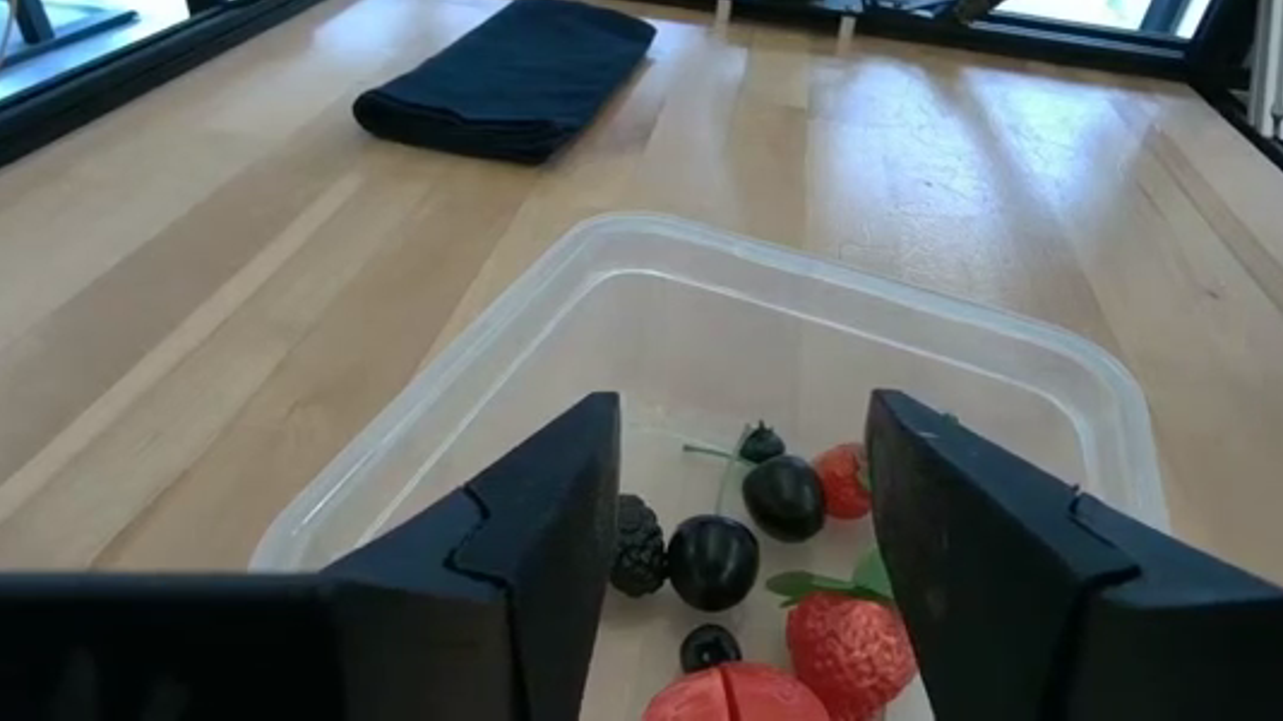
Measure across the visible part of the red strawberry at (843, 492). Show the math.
True size ≈ 2.4 cm
Endpoints: (836, 445), (847, 518)
Size in the image = √((847 − 836)² + (518 − 445)²) = 74 px
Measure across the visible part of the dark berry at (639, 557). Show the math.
True size ≈ 2.6 cm
Endpoints: (635, 597), (645, 504)
Size in the image = √((645 − 635)² + (597 − 504)²) = 94 px
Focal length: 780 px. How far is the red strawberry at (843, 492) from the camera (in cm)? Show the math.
Distance from the camera = focal length × true size / size in the image = 780 × 2.4 / 74 = 25.3 cm
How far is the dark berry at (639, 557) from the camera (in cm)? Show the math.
Distance from the camera = focal length × true size / size in the image = 780 × 2.6 / 94 = 21.6 cm
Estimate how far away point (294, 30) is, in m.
0.542
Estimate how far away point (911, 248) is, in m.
0.397
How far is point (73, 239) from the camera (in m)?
0.322
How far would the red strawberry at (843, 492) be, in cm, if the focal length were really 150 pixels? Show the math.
Distance from the camera = focal length × true size / size in the image = 150 × 2.4 / 74 = 4.9 cm
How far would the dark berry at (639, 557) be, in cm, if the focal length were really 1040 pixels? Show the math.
Distance from the camera = focal length × true size / size in the image = 1040 × 2.6 / 94 = 28.8 cm
